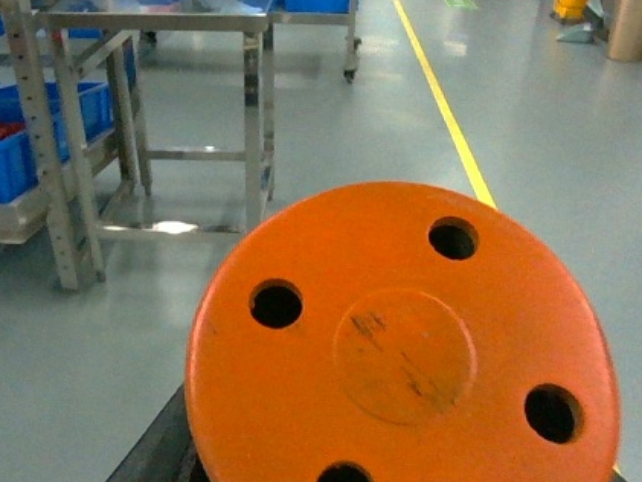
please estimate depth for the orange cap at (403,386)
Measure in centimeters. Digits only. 6.5
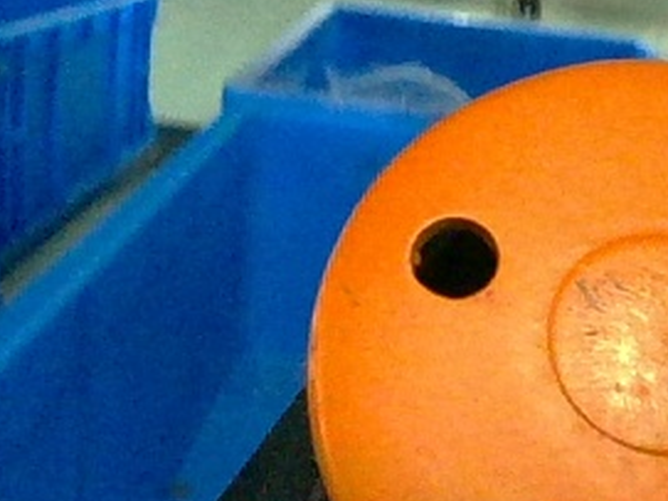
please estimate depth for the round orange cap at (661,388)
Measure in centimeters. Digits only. 6.2
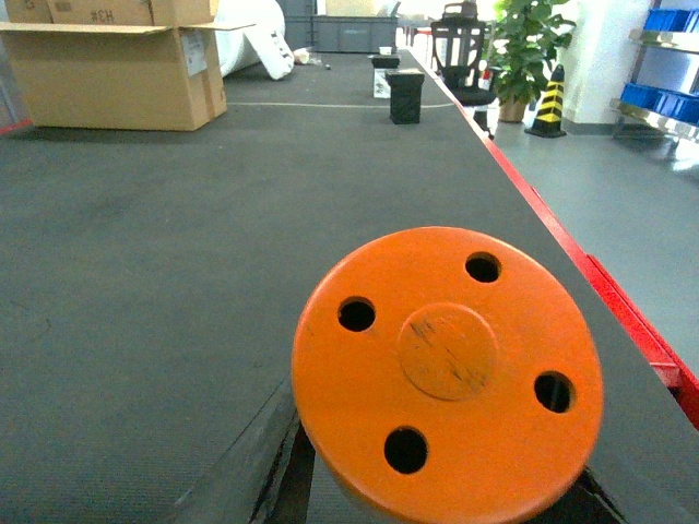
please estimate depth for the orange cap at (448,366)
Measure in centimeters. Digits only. 6.5
